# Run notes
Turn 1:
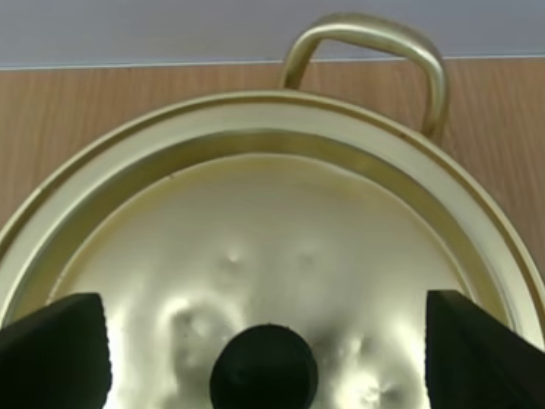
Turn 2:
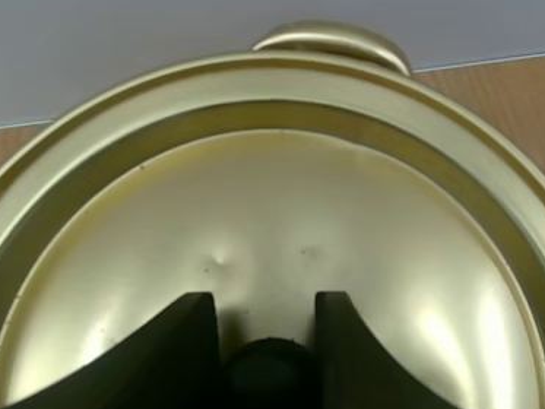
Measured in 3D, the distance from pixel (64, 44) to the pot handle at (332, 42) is 4.0 in.
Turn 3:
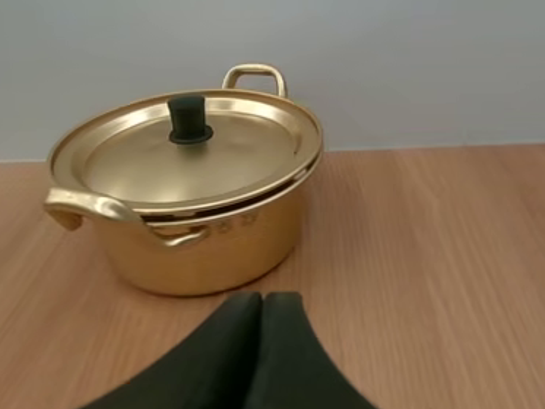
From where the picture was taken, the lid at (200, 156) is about 13.1 in away.
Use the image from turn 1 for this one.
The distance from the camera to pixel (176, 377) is 6.3 in.
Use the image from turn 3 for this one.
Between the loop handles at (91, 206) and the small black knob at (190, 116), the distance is 3.5 in.
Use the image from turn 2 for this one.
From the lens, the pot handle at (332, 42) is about 5.8 in away.
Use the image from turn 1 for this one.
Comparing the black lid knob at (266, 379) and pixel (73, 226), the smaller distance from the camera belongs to the black lid knob at (266, 379).
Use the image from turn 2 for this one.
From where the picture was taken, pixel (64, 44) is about 7.8 in away.
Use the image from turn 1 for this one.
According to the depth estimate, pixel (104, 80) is 10.5 in from the camera.
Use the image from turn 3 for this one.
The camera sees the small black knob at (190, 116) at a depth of 13.5 in.
